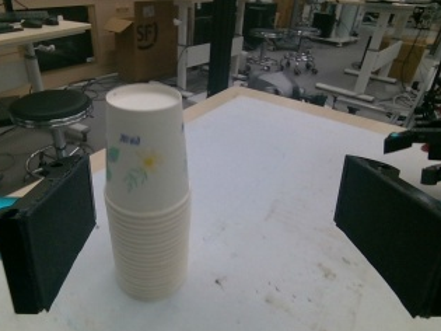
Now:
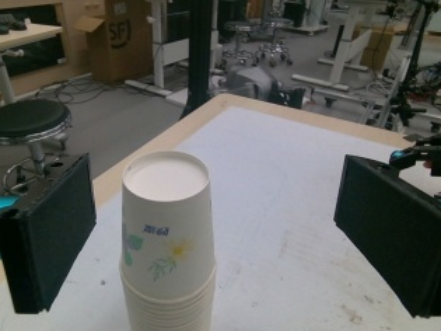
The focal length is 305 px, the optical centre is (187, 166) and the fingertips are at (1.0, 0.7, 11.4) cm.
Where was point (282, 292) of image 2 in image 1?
[262, 248]
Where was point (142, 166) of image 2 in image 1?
[126, 95]
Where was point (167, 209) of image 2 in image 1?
[138, 119]
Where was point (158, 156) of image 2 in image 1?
[140, 89]
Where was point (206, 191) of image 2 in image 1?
[176, 111]
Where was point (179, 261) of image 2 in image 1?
[150, 173]
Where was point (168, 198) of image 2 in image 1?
[140, 108]
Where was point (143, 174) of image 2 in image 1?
[125, 100]
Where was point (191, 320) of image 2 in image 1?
[162, 241]
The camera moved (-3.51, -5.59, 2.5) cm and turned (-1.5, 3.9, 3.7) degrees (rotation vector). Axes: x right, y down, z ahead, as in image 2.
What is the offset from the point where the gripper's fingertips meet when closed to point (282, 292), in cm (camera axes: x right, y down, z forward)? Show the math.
Same point in image 1: (262, 248)
Lens distortion: small
Without the rotation = (262, 248) rotated by (1.5, -3.9, -3.7) degrees = (245, 234)
Shift in y = 234 - 292 = -58 px
Pixels from centre = 234 - 166 = 68 px
Depth = (focal length × move down - pixels from centre × move ahead) / shift = (305 × (-5.59) - 68 × 2.5) / (-58) = (-1704.95 - 170) / (-58) = -1874.95 / (-58) = 32.3 cm
Right of the camera = (x - centre x) × depth / focal length = (282 - 187) × 32.3 / 305 = 10.1 cm
Down from the camera = (y - centre y) × depth / focal length = (292 - 166) × 32.3 / 305 = 13.3 cm
Offset = (right, down, depth) - fingertips = (10.1, 13.3, 32.3) - (1.0, 0.7, 11.4) = (9.1, 12.6, 20.9) cm
Between the fingers? no
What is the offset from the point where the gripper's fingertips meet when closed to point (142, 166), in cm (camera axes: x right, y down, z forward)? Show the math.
Same point in image 1: (126, 95)
Lens distortion: small
Without the rotation = (126, 95) rotated by (1.5, -3.9, -3.7) degrees = (99, 90)
Shift in y = 90 - 166 = -76 px
Pixels from centre = 90 - 166 = -76 px
Depth = (focal length × move down - pixels from centre × move ahead) / shift = (305 × (-5.59) - (-76) × 2.5) / (-76) = (-1704.95 - (-190)) / (-76) = -1514.95 / (-76) = 19.9 cm
Right of the camera = (x - centre x) × depth / focal length = (142 - 187) × 19.9 / 305 = -2.9 cm
Down from the camera = (y - centre y) × depth / focal length = (166 - 166) × 19.9 / 305 = 0.0 cm
Offset = (right, down, depth) - fingertips = (-2.9, 0.0, 19.9) - (1.0, 0.7, 11.4) = (-3.9, -0.7, 8.5) cm
Between the fingers? no
